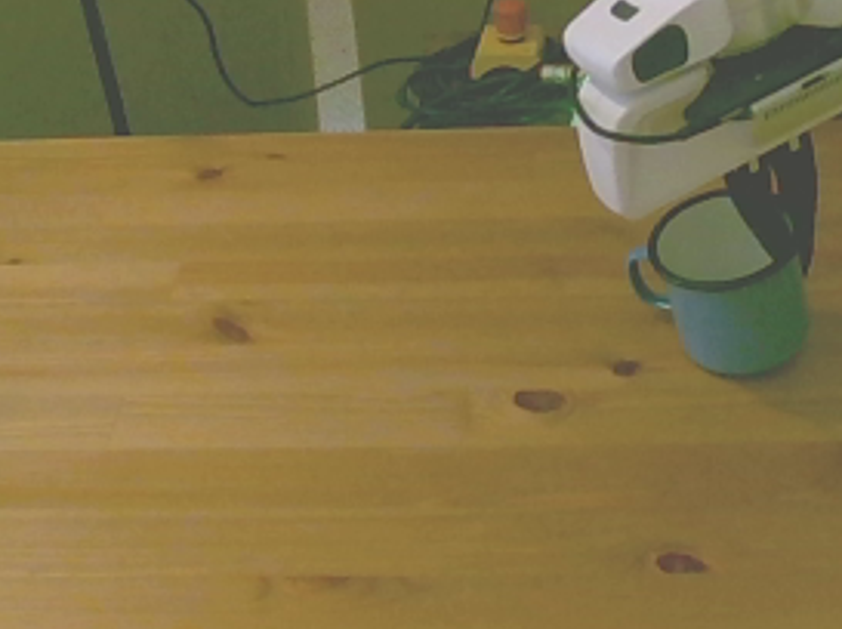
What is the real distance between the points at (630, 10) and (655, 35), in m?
0.031
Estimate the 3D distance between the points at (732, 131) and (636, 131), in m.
0.059
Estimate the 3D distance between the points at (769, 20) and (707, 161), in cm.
8.9
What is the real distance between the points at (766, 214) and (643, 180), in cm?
9.3
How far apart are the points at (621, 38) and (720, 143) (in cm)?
8.9
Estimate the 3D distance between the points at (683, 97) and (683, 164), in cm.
3.8
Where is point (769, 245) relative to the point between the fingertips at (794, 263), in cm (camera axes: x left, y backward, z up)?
1.9, 1.8, 1.2
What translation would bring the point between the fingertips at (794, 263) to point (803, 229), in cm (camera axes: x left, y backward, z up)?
0.0, 2.3, 2.1
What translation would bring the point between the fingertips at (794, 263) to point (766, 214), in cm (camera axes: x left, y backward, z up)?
2.6, 3.7, 3.0
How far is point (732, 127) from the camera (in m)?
0.655
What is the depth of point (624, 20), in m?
0.621
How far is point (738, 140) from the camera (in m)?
0.660
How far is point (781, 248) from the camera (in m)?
0.711
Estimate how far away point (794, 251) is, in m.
0.715
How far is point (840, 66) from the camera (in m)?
0.664
